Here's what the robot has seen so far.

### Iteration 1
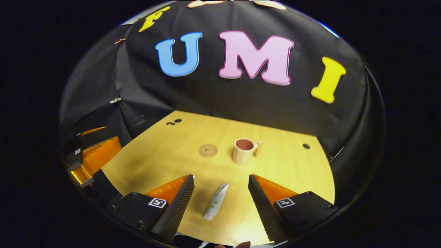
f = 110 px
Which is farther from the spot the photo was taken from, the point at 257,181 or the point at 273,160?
point at 273,160
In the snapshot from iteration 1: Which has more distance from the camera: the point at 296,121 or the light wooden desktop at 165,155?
point at 296,121

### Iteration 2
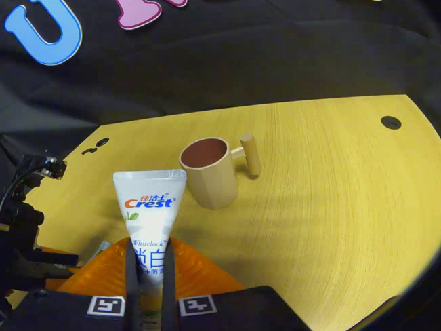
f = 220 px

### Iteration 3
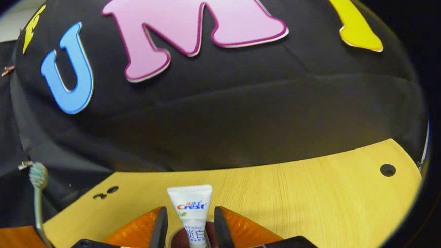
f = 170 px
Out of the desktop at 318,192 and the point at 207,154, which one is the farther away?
point at 207,154
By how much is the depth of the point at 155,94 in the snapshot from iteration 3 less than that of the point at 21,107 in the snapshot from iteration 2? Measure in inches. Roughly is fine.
11

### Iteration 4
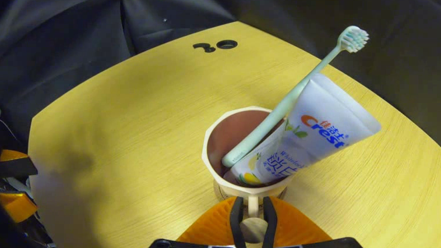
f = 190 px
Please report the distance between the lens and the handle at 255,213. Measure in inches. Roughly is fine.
5

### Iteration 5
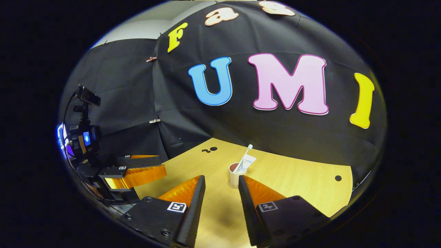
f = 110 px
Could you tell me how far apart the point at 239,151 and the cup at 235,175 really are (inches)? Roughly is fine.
12
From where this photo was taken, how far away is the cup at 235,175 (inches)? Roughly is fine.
16
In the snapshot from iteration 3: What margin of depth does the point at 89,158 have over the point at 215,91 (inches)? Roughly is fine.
8
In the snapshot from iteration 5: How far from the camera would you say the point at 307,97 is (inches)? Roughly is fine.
14
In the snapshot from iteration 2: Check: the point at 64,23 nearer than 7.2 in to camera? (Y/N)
N
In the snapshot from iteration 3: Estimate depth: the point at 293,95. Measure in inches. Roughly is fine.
12
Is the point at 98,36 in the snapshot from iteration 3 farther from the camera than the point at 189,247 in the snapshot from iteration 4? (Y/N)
Y
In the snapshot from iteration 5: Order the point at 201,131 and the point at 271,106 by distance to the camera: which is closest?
point at 271,106
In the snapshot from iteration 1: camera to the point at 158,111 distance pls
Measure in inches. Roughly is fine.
32
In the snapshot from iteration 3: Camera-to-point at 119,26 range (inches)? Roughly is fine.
10
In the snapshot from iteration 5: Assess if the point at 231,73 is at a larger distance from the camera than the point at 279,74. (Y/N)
Y
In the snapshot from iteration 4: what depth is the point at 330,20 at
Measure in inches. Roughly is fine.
10
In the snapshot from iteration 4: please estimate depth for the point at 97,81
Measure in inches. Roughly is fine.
17
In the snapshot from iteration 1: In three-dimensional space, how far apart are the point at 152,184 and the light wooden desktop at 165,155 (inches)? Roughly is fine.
7
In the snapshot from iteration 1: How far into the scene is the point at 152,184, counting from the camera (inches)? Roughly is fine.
12
